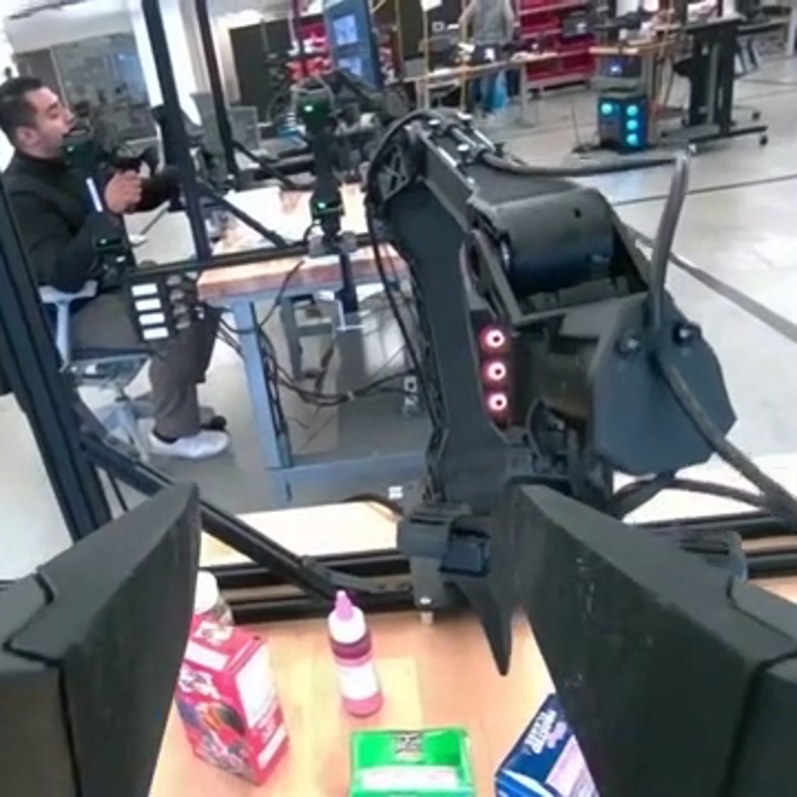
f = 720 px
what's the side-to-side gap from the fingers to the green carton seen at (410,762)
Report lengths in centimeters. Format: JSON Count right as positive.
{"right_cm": 5.7}
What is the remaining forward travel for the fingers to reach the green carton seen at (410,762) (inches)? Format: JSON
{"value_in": 8.8}
